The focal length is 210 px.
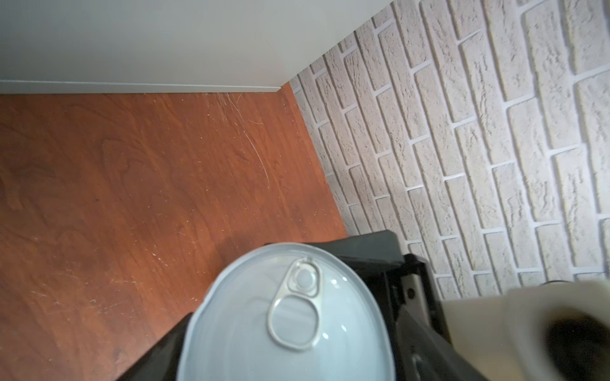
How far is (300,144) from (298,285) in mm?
519

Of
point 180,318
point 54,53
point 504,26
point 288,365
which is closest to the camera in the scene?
point 288,365

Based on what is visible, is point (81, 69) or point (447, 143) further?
point (447, 143)

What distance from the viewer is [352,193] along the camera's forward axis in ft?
2.274

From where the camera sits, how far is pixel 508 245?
535 mm

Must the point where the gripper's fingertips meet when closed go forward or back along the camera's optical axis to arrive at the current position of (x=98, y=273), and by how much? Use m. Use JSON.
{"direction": "forward", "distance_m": 0.124}

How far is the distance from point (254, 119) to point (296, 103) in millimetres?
202

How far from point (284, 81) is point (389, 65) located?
0.857ft

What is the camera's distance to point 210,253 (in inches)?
12.40

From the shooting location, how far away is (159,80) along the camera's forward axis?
0.932 feet

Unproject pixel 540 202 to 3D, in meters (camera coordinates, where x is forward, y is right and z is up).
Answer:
(0.475, 0.536, -0.008)

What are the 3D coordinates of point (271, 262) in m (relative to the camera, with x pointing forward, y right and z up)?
(0.092, -0.012, -0.026)

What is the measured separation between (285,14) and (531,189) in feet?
1.980

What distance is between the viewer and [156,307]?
0.249 metres

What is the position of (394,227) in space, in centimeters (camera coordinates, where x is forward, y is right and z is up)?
(66.5, 29.3, -8.3)

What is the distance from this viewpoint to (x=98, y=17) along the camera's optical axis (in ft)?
0.559

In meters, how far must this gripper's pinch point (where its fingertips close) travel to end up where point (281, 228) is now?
0.354

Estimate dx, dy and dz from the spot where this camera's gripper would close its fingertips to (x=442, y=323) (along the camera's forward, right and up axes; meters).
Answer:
(0.018, 0.076, -0.011)

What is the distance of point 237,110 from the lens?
42.6cm

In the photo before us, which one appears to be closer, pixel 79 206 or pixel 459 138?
pixel 79 206

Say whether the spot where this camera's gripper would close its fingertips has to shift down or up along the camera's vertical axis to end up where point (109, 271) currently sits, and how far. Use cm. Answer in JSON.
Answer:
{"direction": "down", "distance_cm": 2.1}

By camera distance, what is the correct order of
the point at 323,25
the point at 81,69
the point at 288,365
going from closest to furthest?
the point at 288,365 < the point at 81,69 < the point at 323,25

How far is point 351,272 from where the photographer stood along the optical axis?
9.3cm

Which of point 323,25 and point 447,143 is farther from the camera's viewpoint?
point 447,143

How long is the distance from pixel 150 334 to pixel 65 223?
138 millimetres

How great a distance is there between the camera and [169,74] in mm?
282

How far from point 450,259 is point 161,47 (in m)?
0.767
